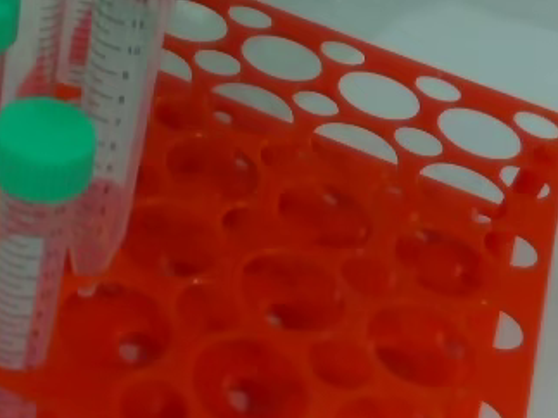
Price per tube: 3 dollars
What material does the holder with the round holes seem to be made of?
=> It seems to be made of plastic.
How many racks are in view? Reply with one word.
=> One
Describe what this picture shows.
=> A red rack with round holes sits on a pale surface, with clear, graduated tubes with green caps at the left.
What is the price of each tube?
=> 3 dollars
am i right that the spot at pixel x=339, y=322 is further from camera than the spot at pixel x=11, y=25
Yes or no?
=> Yes
